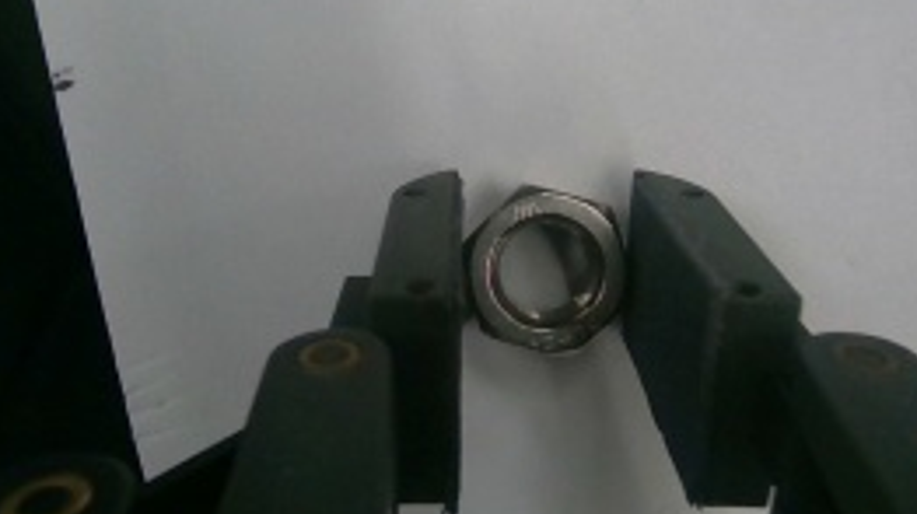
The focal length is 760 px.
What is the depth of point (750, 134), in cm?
11.1
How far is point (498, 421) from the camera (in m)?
0.112
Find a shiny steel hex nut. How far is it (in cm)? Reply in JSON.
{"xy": [575, 222], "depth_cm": 9.0}
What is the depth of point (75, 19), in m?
0.115
